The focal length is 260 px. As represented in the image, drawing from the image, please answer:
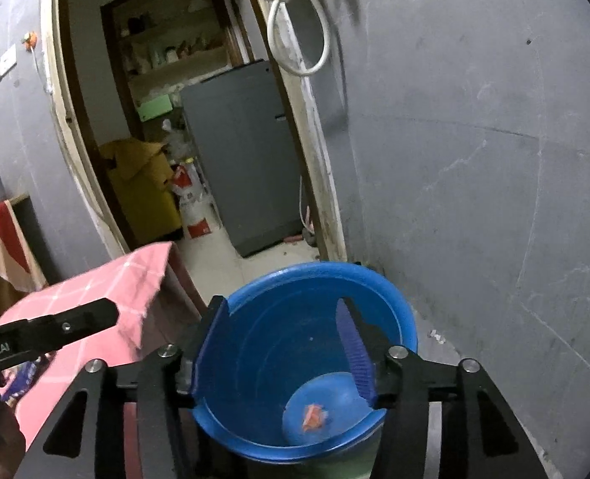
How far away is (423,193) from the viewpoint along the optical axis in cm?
54.9

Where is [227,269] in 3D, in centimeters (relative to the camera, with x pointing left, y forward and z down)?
(33.1, 124.1, 15.1)

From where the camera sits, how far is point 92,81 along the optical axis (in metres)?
1.19

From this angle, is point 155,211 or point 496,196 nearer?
point 496,196

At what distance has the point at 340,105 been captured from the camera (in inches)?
28.11

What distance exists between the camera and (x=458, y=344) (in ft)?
1.83

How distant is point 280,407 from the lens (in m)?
0.42

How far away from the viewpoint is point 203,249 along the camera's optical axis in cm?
148.3

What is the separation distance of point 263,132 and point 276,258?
0.58m

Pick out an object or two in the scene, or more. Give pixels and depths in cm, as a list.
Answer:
- blue bucket [390, 290]: 28.5 cm

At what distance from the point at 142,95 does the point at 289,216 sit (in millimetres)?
1463

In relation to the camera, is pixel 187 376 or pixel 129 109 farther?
pixel 129 109

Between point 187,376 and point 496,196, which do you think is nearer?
point 187,376

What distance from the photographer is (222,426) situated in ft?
0.65

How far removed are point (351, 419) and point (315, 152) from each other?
28.41 inches

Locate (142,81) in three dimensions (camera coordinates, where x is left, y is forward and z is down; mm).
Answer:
(1111, 1401, -1176)

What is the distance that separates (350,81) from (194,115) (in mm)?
638

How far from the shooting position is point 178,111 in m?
1.36
